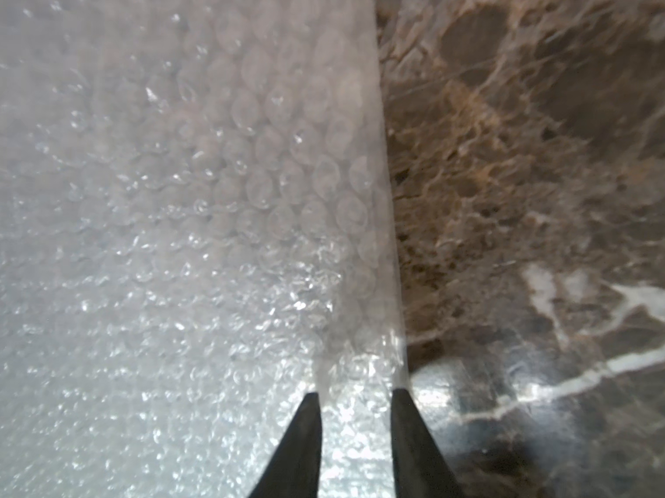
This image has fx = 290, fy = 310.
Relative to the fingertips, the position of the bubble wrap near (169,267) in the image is higher.
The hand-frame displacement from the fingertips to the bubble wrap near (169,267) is 6.7 cm to the left, 3.3 cm up and 2.6 cm forward.
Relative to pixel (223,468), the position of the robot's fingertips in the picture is higher.
